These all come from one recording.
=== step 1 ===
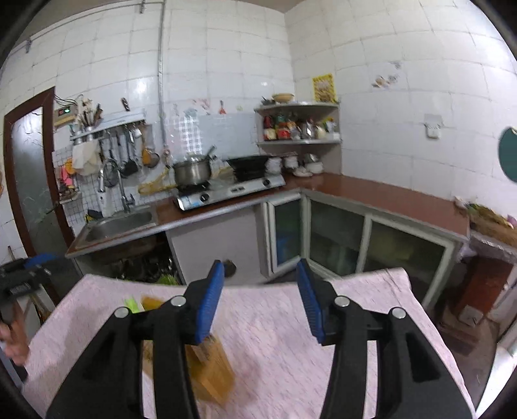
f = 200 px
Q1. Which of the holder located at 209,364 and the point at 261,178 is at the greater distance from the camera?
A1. The point at 261,178.

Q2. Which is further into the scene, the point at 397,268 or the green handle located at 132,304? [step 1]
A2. The point at 397,268.

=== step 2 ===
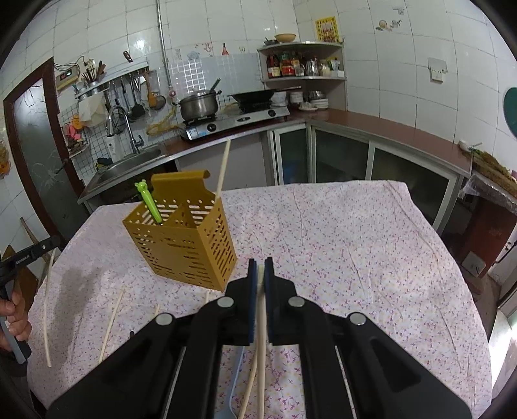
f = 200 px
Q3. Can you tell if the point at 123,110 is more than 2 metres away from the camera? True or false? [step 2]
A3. False.

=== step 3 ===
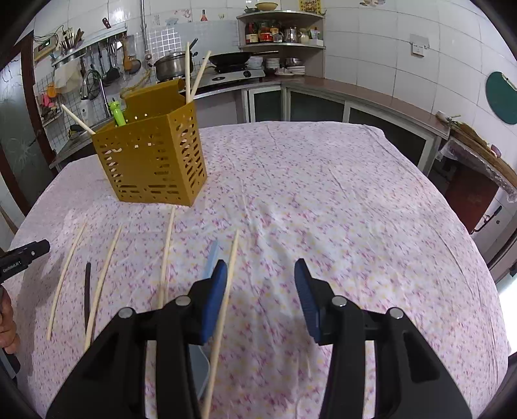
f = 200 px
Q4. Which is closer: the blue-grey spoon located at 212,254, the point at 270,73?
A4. The blue-grey spoon located at 212,254.

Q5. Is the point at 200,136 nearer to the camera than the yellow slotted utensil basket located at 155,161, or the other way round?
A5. The yellow slotted utensil basket located at 155,161.

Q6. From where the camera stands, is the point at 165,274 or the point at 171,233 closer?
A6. The point at 165,274.

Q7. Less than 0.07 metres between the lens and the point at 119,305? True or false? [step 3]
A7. False.

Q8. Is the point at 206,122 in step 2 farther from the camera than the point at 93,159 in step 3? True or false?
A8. True.

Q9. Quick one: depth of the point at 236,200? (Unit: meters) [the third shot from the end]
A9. 1.174 metres.

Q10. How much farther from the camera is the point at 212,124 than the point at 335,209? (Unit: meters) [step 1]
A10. 0.283 metres.

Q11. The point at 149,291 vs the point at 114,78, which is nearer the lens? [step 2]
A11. The point at 149,291.

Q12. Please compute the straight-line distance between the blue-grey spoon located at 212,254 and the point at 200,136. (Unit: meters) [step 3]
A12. 0.339 metres.

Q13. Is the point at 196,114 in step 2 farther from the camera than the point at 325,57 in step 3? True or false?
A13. False.

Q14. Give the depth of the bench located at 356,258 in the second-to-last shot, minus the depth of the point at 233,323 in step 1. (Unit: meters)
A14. -0.080 metres.

